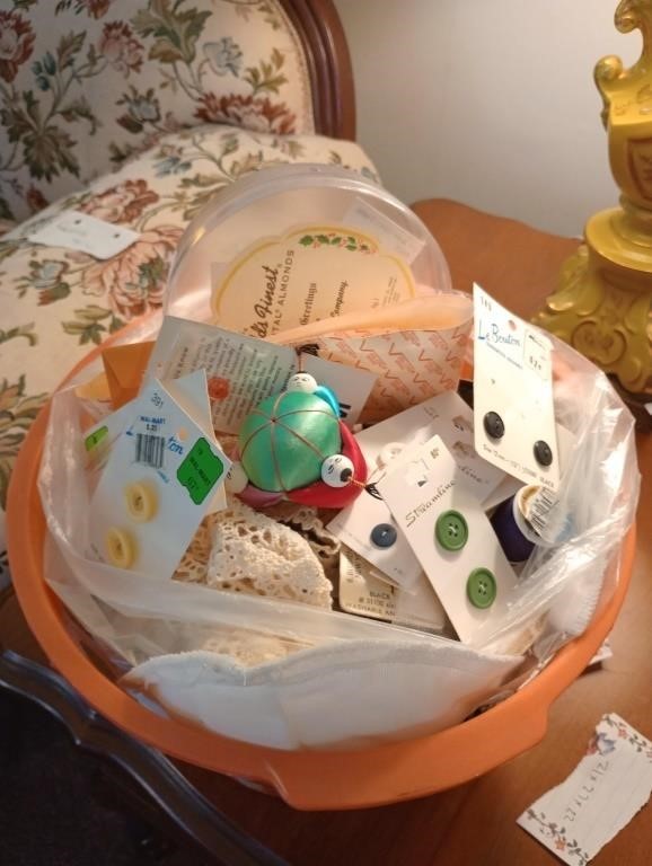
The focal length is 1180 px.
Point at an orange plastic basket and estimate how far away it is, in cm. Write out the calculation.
Position in the image: (300, 766)
Edges: (29, 621), (530, 748)
Size in the image = √((530 - 29)² + (748 - 621)²) = 517 px
True size ≈ 22.2 cm
Distance = focal length × true size / size in the image = 1180 × 22.2 / 517 = 50.7 cm
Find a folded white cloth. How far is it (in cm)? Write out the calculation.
Position in the image: (327, 692)
Edges: (124, 686), (513, 672)
Size in the image = √((513 - 124)² + (686 - 672)²) = 389 px
True size ≈ 16.5 cm
Distance = focal length × true size / size in the image = 1180 × 16.5 / 389 = 50.1 cm
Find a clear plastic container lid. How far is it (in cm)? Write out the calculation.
Position in the image: (296, 219)
Edges: (176, 255), (420, 221)
Size in the image = √((420 - 176)² + (255 - 221)²) = 246 px
True size ≈ 13.3 cm
Distance = focal length × true size / size in the image = 1180 × 13.3 / 246 = 63.8 cm
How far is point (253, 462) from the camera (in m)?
0.562
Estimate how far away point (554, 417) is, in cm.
63.5
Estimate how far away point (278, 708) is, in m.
0.496
